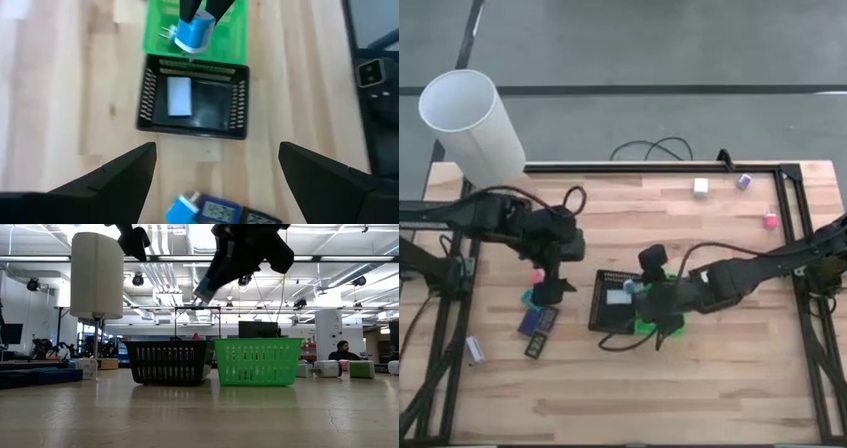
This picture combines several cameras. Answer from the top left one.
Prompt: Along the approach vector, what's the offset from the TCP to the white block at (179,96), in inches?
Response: 8.4 inches more.

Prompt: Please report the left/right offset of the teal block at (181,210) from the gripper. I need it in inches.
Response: Roughly 1.5 inches to the left for the teal block at (181,210).

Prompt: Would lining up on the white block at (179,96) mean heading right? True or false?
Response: false

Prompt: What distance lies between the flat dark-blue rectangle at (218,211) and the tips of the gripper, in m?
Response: Around 0.235 metres, I'd say.

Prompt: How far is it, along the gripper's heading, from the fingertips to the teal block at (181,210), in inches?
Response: About 4.8 inches.

